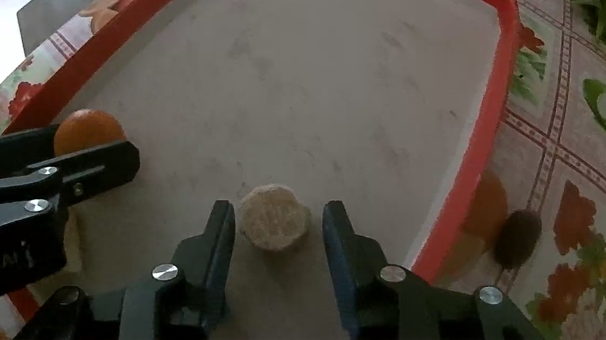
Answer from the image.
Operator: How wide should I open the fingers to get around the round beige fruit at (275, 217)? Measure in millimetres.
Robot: 22 mm
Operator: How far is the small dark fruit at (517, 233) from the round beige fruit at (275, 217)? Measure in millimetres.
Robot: 103 mm
